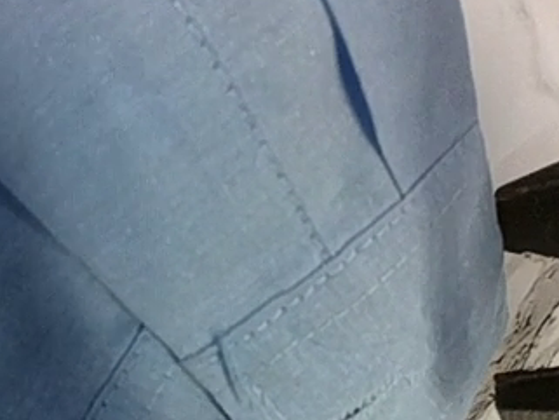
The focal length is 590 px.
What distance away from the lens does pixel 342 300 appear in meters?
0.091

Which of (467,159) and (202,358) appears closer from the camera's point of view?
(202,358)

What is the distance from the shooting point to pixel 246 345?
0.085 m

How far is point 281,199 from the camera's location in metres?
0.084

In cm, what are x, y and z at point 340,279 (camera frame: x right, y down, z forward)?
(0.9, 1.1, 9.1)

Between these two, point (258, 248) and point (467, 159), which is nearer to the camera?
point (258, 248)

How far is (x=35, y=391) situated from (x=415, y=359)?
0.064 metres

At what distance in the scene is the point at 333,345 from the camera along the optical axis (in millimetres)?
92

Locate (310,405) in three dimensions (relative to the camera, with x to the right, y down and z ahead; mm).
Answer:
(5, 31, 91)

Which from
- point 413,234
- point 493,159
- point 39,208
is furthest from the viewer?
point 493,159

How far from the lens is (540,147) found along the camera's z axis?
13.6 cm

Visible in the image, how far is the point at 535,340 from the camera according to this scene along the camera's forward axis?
5.58 inches

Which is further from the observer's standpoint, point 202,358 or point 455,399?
point 455,399

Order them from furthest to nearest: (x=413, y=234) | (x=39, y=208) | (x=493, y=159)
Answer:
(x=493, y=159) > (x=413, y=234) > (x=39, y=208)

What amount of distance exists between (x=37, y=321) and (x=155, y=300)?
0.016 m

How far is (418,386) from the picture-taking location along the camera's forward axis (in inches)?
4.04

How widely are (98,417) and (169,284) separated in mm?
22

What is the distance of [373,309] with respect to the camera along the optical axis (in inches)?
3.71

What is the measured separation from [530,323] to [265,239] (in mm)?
90

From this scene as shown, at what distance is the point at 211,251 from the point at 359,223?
0.025 meters

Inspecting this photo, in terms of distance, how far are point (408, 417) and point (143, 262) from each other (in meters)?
0.059

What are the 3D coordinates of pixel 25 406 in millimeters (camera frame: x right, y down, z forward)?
(-34, 26, 71)

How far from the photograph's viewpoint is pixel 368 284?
0.093m
